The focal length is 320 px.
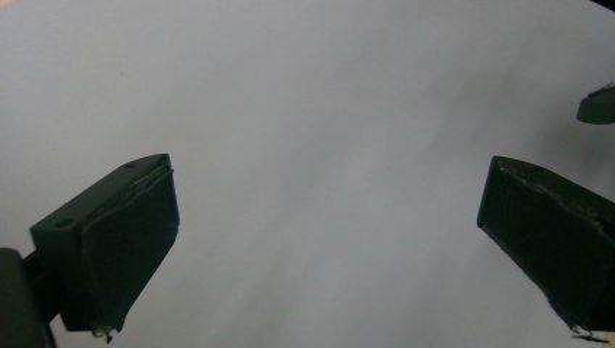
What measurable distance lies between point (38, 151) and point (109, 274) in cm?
21.2

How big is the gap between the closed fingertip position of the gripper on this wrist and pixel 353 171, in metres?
0.12

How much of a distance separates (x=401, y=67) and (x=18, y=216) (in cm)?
29.5

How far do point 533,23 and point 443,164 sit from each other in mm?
194

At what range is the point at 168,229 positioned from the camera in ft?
0.28

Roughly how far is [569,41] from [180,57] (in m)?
0.36

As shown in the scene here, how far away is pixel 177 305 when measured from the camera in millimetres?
183

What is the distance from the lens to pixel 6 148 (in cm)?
21.4

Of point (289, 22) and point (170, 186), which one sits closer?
point (170, 186)

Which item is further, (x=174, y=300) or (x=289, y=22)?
(x=289, y=22)

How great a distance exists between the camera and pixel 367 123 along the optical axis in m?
0.24

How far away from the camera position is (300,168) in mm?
224

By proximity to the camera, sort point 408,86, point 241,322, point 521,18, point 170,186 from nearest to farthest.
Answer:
point 170,186 → point 241,322 → point 408,86 → point 521,18

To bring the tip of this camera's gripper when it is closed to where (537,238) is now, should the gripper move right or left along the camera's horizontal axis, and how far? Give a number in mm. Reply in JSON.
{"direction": "right", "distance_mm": 42}

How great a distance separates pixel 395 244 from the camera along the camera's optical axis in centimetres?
20.7

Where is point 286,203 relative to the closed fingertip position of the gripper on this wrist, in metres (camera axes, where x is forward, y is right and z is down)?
(0.102, -0.024, 0.018)

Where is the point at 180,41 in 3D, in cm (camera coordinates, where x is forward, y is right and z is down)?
(26.3, -10.7, -11.2)

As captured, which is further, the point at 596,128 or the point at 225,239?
the point at 596,128

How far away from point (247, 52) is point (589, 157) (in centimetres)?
28.9

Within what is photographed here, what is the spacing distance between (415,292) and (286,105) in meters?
0.16

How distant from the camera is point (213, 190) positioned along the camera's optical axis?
214 mm

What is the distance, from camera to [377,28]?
0.926 ft

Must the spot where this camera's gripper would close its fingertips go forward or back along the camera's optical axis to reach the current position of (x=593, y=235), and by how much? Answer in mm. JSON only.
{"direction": "back", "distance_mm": 53}

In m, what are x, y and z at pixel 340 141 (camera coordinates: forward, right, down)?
(0.235, 0.024, -0.025)

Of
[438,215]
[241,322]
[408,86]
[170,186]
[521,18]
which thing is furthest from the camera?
[521,18]

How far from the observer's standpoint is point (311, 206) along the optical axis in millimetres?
214

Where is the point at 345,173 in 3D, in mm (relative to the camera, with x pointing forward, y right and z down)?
(225, 27, -1)
